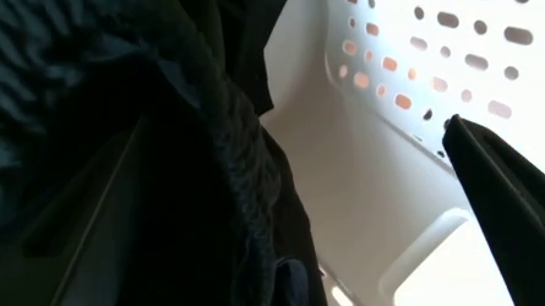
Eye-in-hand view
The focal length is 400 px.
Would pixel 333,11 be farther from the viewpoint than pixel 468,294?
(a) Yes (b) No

a

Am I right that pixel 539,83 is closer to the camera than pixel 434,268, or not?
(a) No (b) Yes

b

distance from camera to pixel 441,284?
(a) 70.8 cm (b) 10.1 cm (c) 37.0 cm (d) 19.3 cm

c

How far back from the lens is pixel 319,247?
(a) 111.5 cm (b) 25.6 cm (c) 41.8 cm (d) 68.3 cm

c

